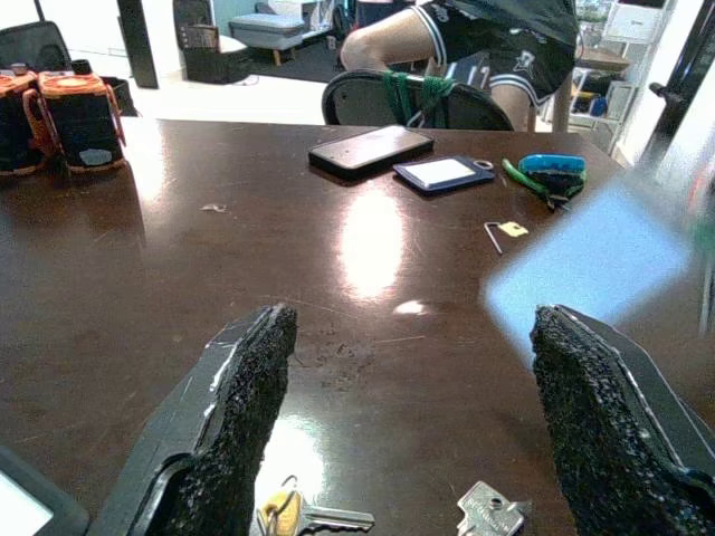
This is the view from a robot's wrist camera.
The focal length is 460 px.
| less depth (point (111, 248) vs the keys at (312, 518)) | The keys at (312, 518) |
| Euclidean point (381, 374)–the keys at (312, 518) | 9.6 cm |
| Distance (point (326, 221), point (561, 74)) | 103.2 cm |
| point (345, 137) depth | 64.0 cm |
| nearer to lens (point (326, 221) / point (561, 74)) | Point (326, 221) |
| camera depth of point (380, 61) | 117.1 cm |
